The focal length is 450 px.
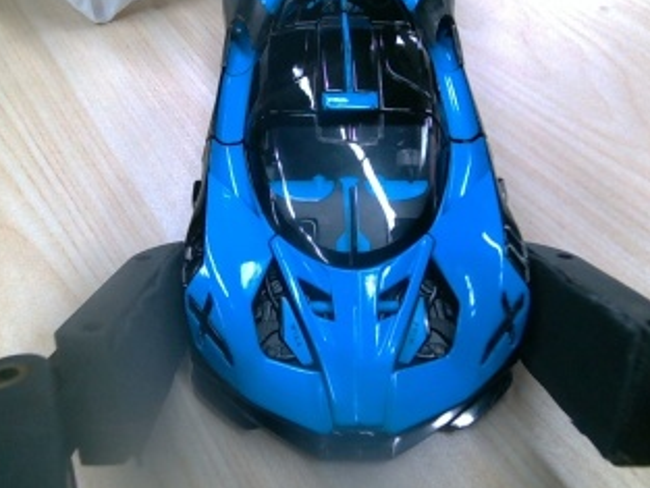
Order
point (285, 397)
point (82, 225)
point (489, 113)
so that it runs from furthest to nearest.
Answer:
point (489, 113) → point (82, 225) → point (285, 397)

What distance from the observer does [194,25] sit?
6.25 inches

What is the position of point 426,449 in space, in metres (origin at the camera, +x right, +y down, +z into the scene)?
(0.021, 0.042, 0.092)

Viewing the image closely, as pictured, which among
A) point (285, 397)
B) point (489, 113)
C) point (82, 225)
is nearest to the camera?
point (285, 397)

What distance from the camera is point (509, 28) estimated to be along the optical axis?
159mm

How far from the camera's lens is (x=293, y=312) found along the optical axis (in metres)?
0.085

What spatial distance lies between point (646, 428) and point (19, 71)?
0.619 ft

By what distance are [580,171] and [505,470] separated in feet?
0.273

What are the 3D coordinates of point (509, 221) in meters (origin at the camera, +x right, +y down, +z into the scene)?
(0.035, -0.004, 0.086)

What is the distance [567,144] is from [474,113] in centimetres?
4.4

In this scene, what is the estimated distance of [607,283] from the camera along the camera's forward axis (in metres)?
0.071

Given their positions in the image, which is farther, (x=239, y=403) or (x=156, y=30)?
(x=156, y=30)

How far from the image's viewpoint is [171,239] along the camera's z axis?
4.54 inches

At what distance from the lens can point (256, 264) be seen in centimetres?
8.7

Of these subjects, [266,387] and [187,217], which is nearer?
[266,387]

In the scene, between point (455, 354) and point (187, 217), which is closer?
point (455, 354)

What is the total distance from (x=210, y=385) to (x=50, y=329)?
0.166 ft

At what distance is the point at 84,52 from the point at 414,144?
0.125 m

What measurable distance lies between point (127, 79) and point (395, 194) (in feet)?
0.342

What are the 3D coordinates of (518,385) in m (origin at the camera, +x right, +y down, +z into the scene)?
(0.041, 0.030, 0.099)

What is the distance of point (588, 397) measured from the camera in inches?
2.67

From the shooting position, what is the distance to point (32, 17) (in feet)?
0.530

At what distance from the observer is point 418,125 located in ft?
0.313
